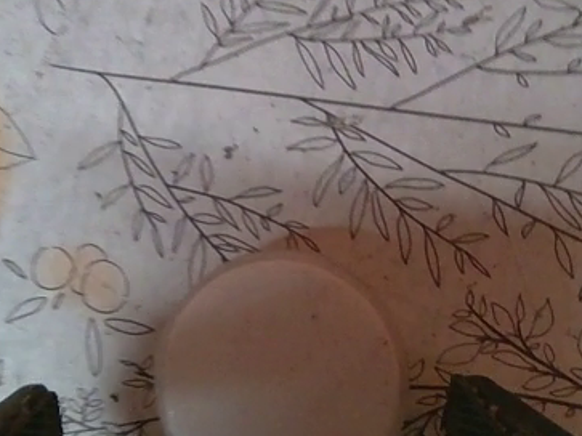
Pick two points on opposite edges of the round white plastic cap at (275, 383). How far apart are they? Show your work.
True size ≈ 3.7 cm
Edges: (157, 383), (403, 383)
Apparent size = 403 - 157 = 246 px
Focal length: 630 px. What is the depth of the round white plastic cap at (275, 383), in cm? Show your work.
Distance from the camera = focal length * true size / apparent size = 630 * 3.7 / 246 = 9.5 cm
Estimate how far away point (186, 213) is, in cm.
11.1
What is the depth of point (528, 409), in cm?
7.9
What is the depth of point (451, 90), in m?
0.11
